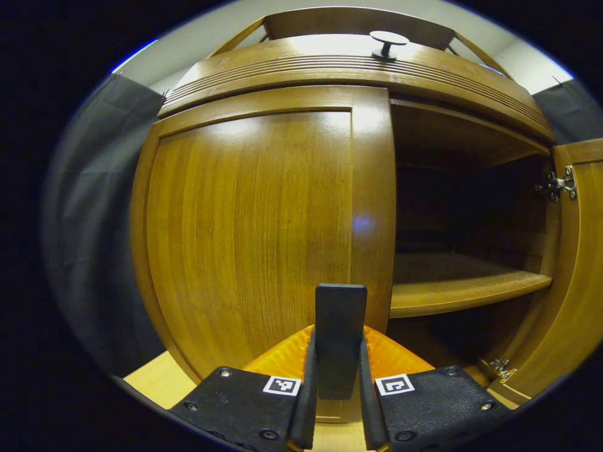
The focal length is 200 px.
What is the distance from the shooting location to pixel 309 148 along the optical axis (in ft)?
0.47

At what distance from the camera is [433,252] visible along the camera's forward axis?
16.77 inches

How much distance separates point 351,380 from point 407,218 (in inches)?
17.31

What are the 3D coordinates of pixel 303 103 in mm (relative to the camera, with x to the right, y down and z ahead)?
(-4, -118, 141)

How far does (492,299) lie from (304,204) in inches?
9.04

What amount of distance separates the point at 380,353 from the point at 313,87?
0.759 ft

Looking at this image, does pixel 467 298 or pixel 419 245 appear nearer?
pixel 467 298

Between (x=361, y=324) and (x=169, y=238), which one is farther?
(x=169, y=238)

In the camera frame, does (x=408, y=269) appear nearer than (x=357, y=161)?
No

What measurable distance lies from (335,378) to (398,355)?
2.26 inches

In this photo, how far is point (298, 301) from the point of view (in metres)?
0.15

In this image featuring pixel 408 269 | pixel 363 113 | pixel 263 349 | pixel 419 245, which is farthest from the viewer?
pixel 419 245

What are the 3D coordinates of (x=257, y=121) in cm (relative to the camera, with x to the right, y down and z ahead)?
(-4.3, -10.2, 15.1)

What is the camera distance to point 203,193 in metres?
0.16

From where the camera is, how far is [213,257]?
0.16 metres

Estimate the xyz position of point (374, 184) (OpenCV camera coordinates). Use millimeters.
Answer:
(51, -34, 133)

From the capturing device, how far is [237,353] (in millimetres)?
161

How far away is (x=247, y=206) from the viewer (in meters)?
0.15

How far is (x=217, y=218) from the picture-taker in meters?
0.16

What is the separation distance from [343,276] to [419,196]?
0.41 m

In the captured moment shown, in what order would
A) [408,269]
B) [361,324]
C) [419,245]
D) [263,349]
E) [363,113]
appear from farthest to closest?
[419,245], [408,269], [263,349], [363,113], [361,324]

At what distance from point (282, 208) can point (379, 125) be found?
106 millimetres

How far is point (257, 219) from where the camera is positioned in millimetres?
151
